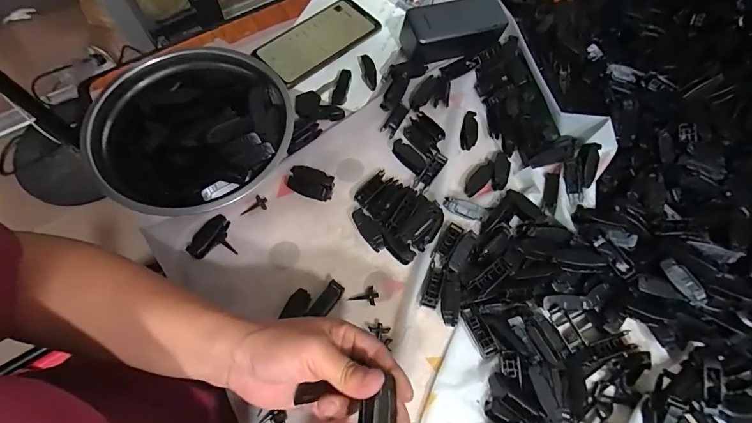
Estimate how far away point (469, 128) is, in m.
0.460
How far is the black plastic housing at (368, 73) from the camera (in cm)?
49.3
